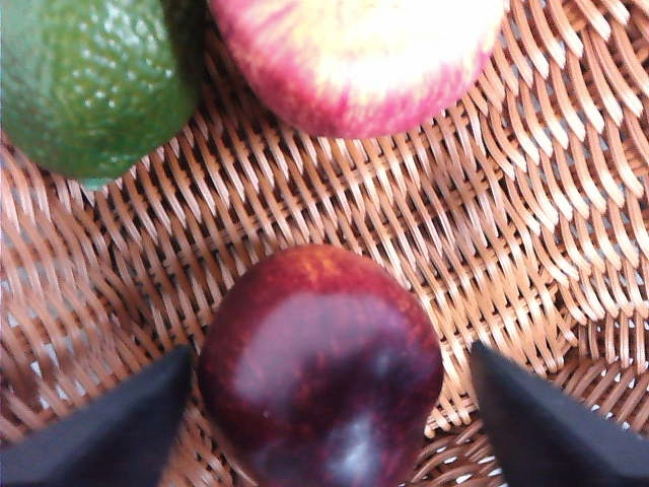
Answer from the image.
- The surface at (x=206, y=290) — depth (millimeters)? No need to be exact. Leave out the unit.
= 153
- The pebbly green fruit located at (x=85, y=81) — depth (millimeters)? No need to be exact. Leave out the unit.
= 102
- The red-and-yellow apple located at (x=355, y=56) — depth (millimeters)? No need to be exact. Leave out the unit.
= 91
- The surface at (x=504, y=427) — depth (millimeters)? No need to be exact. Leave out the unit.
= 100
